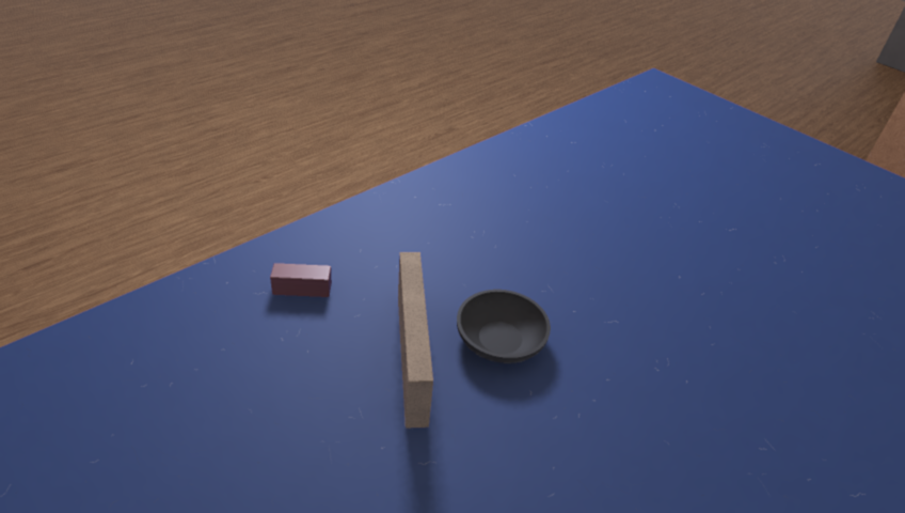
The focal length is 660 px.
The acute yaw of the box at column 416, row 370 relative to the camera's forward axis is 10°.
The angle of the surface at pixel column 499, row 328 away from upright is 90°.
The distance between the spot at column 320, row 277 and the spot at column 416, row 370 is 22 cm.
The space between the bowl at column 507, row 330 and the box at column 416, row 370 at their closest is 4 cm.
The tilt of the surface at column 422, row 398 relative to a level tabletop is 90°.
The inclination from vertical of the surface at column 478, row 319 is 62°.
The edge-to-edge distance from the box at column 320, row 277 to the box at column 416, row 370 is 8 cm.
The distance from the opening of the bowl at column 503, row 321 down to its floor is 3 cm.
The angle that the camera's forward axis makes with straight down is 50°.
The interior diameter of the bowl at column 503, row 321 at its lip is 10 cm.
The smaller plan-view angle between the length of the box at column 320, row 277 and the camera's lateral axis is 1°.
